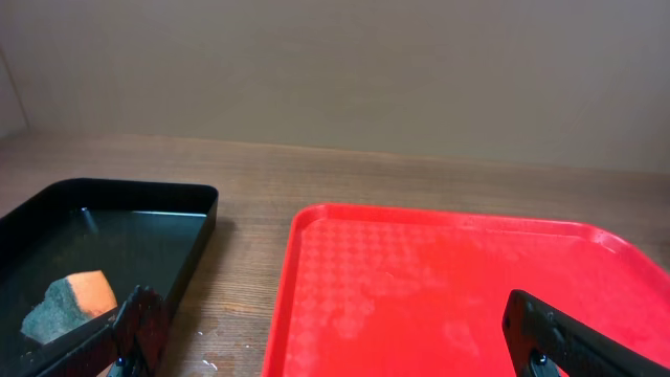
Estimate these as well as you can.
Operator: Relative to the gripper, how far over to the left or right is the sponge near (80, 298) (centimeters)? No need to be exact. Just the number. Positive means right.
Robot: -18
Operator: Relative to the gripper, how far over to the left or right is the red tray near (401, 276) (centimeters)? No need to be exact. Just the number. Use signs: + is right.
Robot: +7
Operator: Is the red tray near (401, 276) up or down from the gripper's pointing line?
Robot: down
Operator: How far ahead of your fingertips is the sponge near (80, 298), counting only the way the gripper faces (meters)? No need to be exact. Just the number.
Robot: 0.11
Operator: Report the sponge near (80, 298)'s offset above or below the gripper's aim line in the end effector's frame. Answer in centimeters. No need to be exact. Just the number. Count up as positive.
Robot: -10
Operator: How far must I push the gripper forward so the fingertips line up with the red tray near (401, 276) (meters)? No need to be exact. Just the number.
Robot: 0.20
